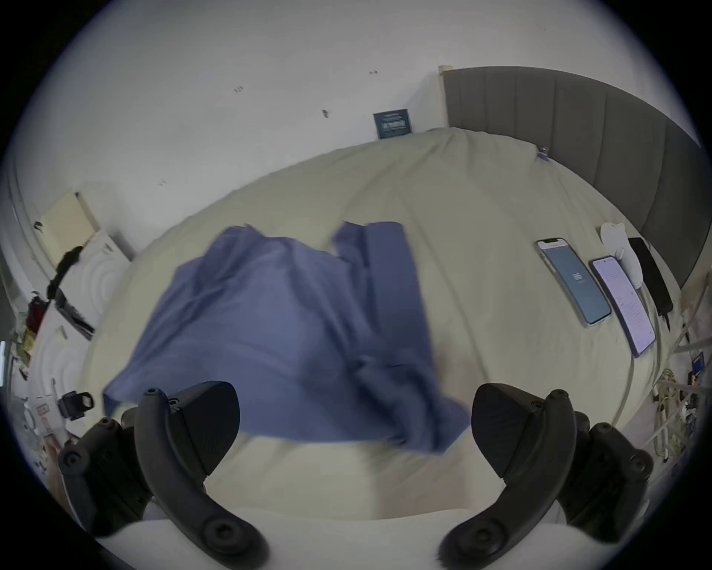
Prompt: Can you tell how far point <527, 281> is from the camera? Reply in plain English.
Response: Around 201mm.

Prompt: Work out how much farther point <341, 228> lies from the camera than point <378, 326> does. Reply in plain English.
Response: Close to 124mm.

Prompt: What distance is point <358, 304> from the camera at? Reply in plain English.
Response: It's roughly 225mm from the lens.

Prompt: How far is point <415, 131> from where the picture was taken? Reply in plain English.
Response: That's 877mm.

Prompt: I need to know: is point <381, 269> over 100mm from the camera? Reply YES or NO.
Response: YES

